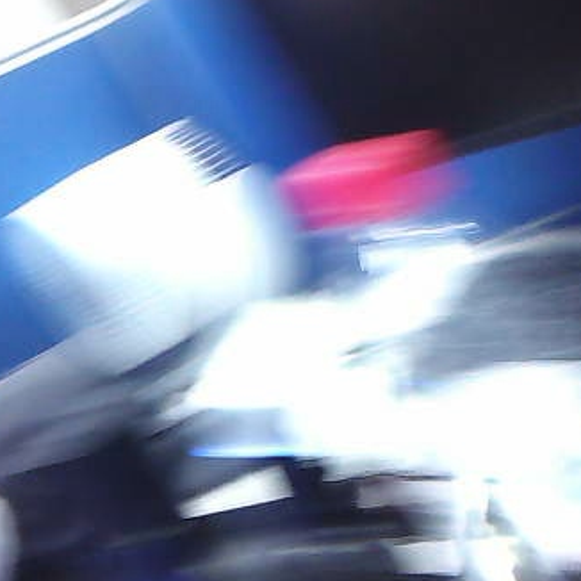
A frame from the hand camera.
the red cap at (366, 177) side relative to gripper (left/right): Right
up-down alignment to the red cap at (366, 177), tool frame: Down 4 cm
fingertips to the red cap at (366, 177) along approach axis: 14 cm
